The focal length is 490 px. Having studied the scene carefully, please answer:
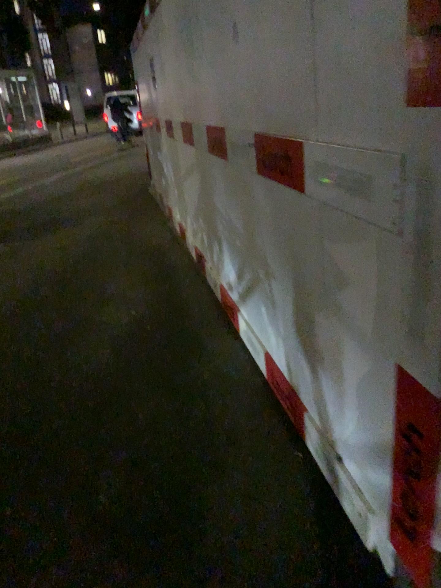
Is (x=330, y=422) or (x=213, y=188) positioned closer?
(x=330, y=422)

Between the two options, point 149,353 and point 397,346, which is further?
point 149,353

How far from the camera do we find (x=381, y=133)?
3.14 ft

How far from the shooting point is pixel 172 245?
475 cm

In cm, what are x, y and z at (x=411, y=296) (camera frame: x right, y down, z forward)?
(36, 2, 92)

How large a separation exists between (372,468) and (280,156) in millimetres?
970

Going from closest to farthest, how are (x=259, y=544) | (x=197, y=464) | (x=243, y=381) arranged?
(x=259, y=544), (x=197, y=464), (x=243, y=381)

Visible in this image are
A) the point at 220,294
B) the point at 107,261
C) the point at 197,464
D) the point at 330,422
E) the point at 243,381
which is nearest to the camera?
the point at 330,422

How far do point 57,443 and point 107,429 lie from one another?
0.21 meters

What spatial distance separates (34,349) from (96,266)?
61.3 inches

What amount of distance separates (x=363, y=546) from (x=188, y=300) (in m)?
2.16

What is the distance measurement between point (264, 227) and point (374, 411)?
966 millimetres

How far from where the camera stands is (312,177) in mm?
1334

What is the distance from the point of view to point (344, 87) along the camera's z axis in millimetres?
1084

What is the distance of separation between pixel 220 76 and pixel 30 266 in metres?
3.07

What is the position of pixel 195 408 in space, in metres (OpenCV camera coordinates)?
(-0.11, 0.54, 2.19)

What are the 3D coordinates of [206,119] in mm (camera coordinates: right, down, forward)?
(-70, -923, 2701)

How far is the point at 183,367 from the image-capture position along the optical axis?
2527mm

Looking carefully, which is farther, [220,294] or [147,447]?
[220,294]

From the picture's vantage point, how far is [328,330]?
1.48 meters

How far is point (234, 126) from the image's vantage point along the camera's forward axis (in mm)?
2121

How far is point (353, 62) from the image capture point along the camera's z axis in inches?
40.5

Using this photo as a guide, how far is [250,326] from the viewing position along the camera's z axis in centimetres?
247
